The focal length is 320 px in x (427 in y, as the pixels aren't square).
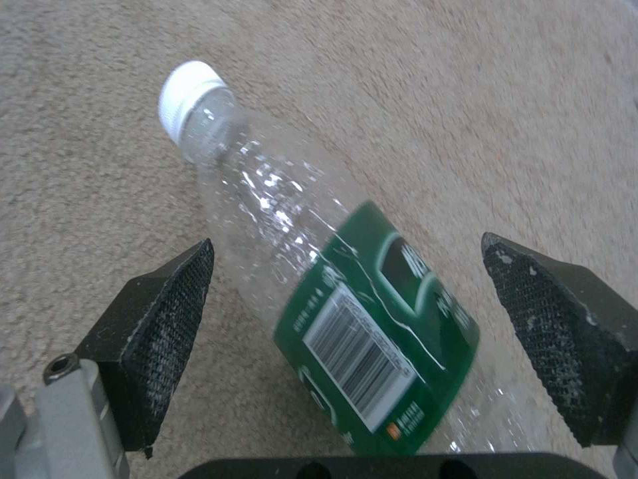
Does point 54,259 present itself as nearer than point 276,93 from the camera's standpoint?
Yes

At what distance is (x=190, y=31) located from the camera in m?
0.203

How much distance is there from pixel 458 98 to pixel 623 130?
6.91 inches

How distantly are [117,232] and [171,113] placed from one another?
0.052 m

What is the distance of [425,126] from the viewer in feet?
0.765

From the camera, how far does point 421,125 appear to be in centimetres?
23.2

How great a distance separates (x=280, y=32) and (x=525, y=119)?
0.204m

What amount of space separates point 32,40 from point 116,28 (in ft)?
0.131

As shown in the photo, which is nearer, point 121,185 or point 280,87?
point 121,185

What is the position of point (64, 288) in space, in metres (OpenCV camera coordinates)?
(-0.114, 0.015, 0.144)

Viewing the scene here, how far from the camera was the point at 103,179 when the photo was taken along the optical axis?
163mm

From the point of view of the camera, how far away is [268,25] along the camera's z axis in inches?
8.73

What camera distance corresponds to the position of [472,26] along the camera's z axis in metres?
0.281

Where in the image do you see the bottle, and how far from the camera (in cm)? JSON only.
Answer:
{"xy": [359, 299], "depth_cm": 10.6}

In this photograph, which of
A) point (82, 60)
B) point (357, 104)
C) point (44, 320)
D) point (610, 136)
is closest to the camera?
point (44, 320)

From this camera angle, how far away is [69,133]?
164mm

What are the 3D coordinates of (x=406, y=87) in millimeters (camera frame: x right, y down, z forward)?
(65, -86, 240)

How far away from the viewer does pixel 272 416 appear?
0.497 ft
